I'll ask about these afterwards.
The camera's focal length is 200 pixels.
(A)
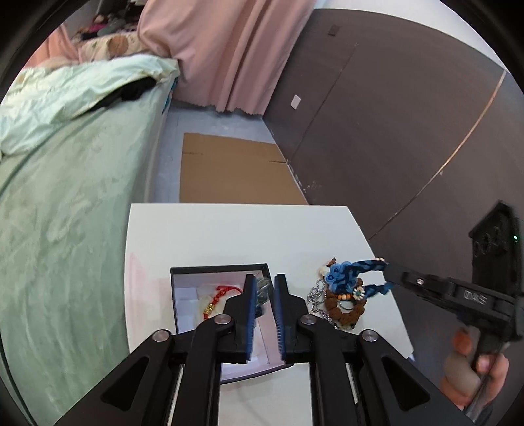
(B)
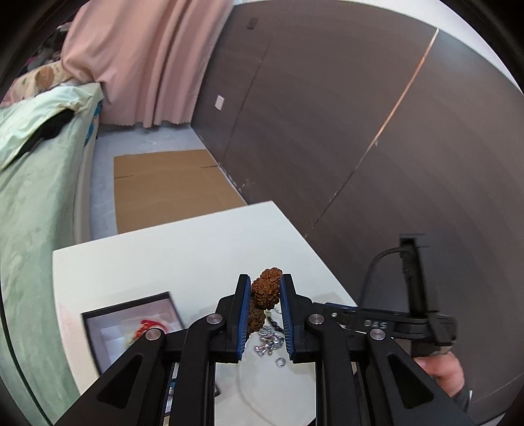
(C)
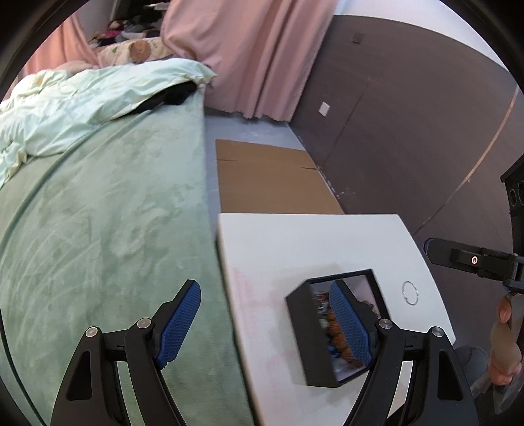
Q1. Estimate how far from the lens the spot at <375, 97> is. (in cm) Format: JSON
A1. {"result_cm": 77.1}

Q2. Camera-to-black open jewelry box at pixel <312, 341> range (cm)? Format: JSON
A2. {"result_cm": 17.4}

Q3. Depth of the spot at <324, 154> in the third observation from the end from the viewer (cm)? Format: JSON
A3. {"result_cm": 98.2}

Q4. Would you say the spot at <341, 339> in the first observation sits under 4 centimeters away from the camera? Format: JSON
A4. {"result": false}

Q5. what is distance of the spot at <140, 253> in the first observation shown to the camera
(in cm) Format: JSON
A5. {"result_cm": 22.4}

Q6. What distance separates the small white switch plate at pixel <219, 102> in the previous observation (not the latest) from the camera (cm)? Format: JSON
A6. {"result_cm": 114.0}

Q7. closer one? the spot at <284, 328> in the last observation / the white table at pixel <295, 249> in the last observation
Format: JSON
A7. {"result": "spot at <284, 328> in the last observation"}

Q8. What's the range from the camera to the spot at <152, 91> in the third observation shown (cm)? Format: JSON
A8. {"result_cm": 41.4}

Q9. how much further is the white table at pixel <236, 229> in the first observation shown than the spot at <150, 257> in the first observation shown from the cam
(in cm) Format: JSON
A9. {"result_cm": 7.5}

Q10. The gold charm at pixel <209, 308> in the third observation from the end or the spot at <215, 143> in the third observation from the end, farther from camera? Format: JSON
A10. {"result": "spot at <215, 143> in the third observation from the end"}

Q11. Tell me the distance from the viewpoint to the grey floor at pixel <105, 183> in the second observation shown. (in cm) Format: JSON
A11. {"result_cm": 80.8}

